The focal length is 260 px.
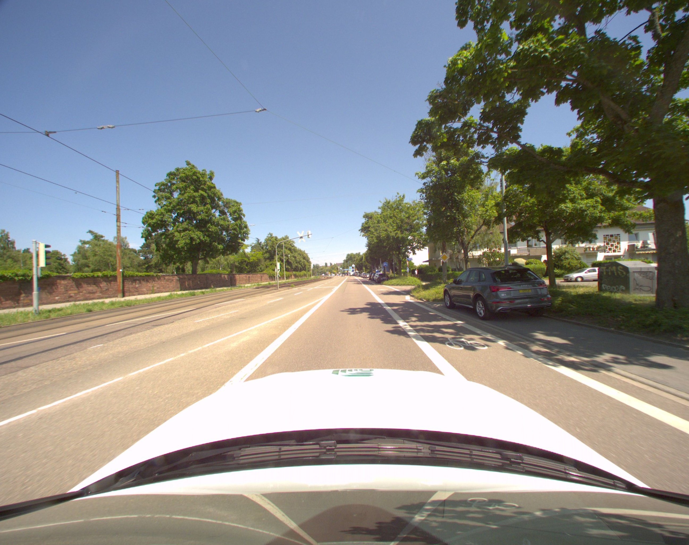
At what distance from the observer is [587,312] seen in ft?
23.4

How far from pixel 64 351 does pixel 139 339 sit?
136cm

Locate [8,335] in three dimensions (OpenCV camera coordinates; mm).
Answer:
(-11210, 2081, 8468)

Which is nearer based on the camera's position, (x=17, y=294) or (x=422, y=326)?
(x=422, y=326)

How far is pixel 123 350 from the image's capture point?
19.4ft

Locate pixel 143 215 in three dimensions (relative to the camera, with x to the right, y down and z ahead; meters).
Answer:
(-23.76, -6.32, 29.81)

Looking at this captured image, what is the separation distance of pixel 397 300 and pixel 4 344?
14497mm

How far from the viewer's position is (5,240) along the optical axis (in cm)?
7123

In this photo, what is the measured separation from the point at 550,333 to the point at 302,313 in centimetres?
785

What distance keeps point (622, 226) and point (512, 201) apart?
37.8m

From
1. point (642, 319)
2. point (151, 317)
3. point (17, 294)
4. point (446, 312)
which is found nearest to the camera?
point (642, 319)

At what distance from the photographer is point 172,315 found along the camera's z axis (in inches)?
453

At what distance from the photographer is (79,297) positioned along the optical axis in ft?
63.2

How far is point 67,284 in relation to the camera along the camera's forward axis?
1853 centimetres

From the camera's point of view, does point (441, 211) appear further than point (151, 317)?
Yes

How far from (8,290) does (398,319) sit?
23.0 metres

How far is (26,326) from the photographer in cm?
1006

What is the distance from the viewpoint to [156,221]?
30.4 metres

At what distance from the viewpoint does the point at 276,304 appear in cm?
1428

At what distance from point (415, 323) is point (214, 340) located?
5467 millimetres

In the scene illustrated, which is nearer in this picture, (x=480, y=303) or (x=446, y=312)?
(x=480, y=303)

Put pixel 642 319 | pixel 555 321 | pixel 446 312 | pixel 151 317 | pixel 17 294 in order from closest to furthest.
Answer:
pixel 642 319
pixel 555 321
pixel 446 312
pixel 151 317
pixel 17 294

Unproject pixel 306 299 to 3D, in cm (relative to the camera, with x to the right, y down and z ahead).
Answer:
(-275, 179, 1664)
